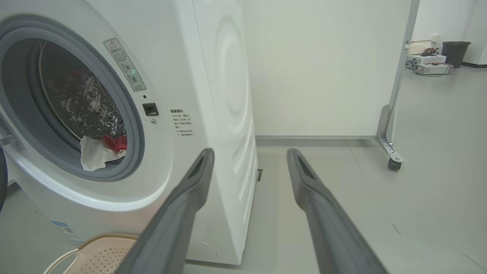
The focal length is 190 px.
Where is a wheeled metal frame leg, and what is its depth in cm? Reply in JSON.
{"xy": [396, 160], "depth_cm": 76.9}
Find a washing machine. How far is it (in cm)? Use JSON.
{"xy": [122, 67], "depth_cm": 29.1}
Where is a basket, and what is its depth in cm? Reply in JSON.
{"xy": [102, 252], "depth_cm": 51.5}
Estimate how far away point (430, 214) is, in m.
0.591
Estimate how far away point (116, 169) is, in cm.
41.1
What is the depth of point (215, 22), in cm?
34.2
